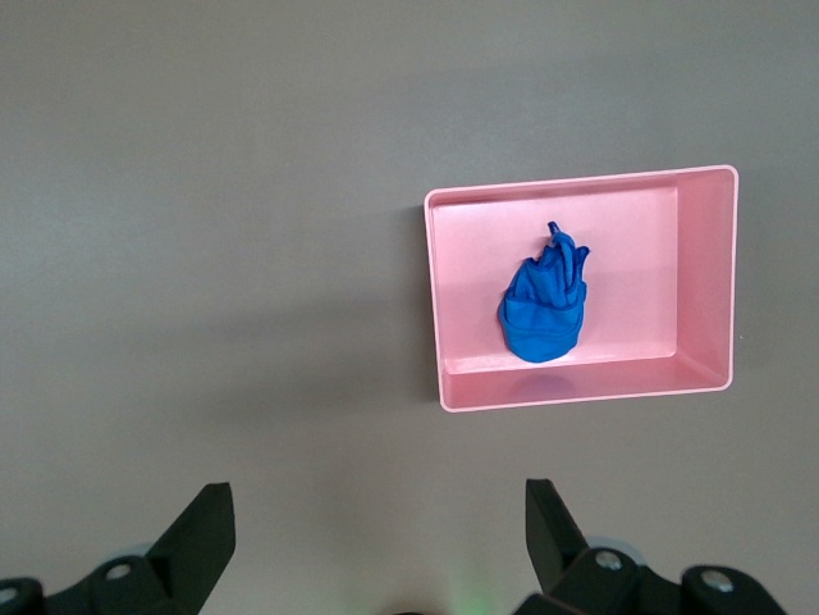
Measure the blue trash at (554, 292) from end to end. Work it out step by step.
Physical size ≈ 15.3 cm
Endpoints: (518, 356), (581, 247)
Apparent size = √((581 − 518)² + (356 − 247)²) = 126 px
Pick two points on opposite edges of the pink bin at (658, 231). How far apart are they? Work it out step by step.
Physical size ≈ 33.1 cm
Endpoints: (433, 301), (733, 276)
Apparent size = √((733 − 433)² + (301 − 276)²) = 301 px
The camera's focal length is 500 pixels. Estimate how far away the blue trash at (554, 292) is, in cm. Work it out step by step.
Depth = focal length × physical size / apparent size = 500 × 15.3 / 126 = 60.7 cm
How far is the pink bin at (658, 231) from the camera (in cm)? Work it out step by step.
Depth = focal length × physical size / apparent size = 500 × 33.1 / 301 = 55.0 cm
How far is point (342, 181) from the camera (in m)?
0.596
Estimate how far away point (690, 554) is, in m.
0.683
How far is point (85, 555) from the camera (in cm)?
69.7
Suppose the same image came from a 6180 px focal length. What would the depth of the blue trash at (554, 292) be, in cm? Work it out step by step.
Depth = focal length × physical size / apparent size = 6180 × 15.3 / 126 = 750.4 cm
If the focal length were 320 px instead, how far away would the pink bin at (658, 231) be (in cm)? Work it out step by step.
Depth = focal length × physical size / apparent size = 320 × 33.1 / 301 = 35.2 cm
